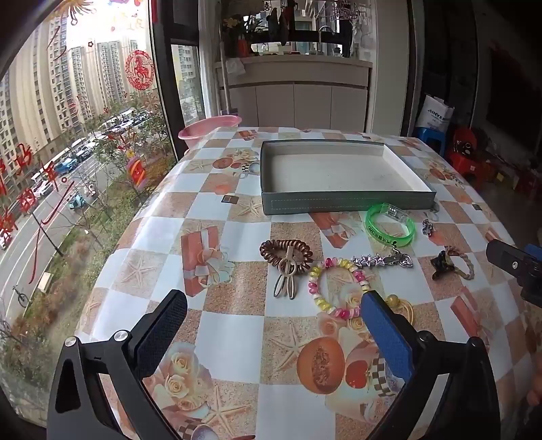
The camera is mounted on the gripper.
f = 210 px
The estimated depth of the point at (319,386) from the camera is 13.5 centimeters.
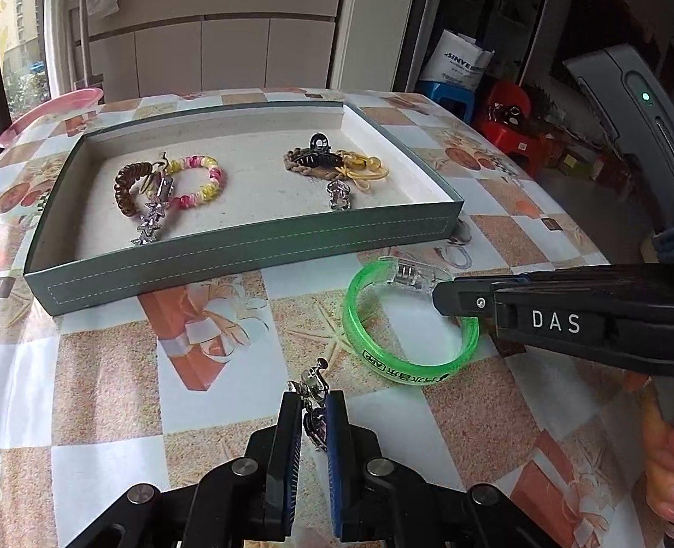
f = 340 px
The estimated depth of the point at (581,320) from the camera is 8.0 centimeters.
